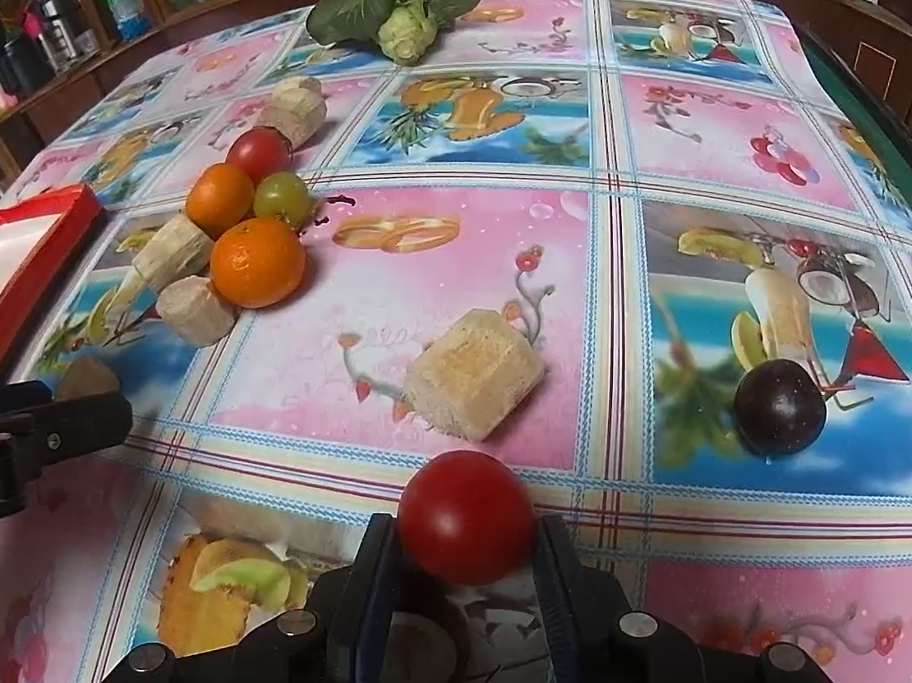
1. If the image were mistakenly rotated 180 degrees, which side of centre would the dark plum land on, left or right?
left
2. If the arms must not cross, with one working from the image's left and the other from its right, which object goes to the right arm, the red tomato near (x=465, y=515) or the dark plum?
the dark plum
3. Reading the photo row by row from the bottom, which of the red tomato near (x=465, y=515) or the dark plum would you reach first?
the red tomato
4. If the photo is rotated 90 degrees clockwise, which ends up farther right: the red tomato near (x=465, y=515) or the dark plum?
the dark plum
